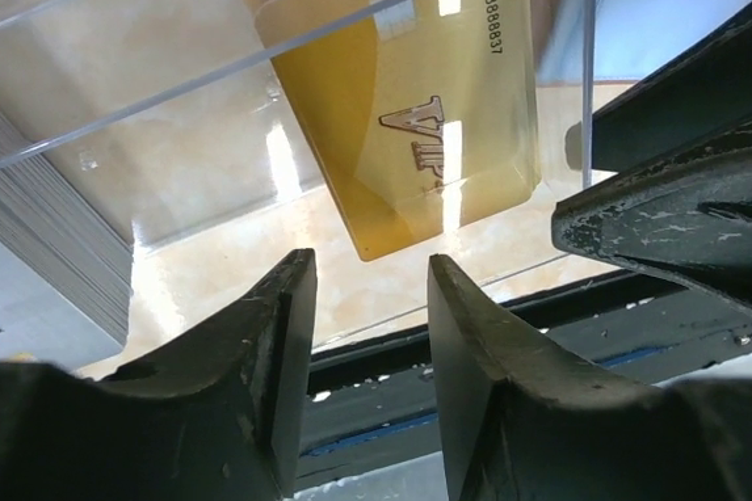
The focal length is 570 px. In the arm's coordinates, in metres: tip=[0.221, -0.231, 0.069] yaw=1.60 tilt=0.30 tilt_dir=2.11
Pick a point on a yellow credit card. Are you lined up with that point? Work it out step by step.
Yellow credit card: at (410, 89)
Going straight down, the gripper lands at: (353, 229)
Error right in the picture ≈ 0.014 m
Error up in the picture ≈ 0.045 m
Picture right, in the arm's axes = (cos(yaw), sin(yaw)) = (cos(1.60), sin(1.60)) = (-0.029, 1.000)
Picture up, in the arm's axes = (-sin(yaw), cos(yaw)) = (-1.000, -0.029)
Move = error right * picture right + error up * picture up = 0.014 * (-0.029, 1.000) + 0.045 * (-1.000, -0.029) = (-0.045, 0.013) m
New position = tip + move = (0.221, -0.231) + (-0.045, 0.013) = (0.176, -0.218) m
Distance to move = sqrt((-0.045)^2 + 0.013^2) = 0.047 m
Lined up (within 0.02 m)? 0.047 >= 0.02, so no
